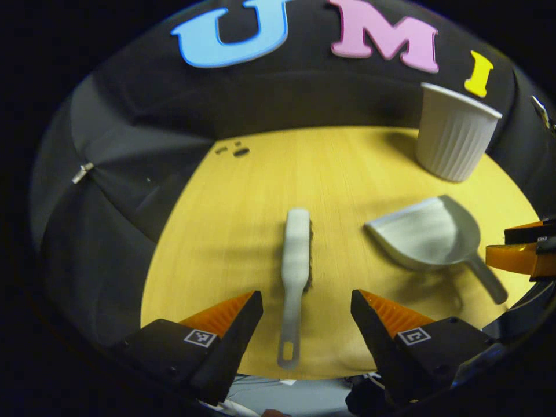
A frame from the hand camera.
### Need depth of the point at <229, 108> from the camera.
0.513 m

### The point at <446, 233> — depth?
0.232 m

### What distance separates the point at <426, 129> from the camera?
0.284 m

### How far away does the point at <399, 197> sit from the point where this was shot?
0.326 m

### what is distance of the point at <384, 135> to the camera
0.518 m

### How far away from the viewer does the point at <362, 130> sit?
0.563 m

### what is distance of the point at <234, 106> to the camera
0.509 m

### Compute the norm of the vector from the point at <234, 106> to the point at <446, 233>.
0.683 m

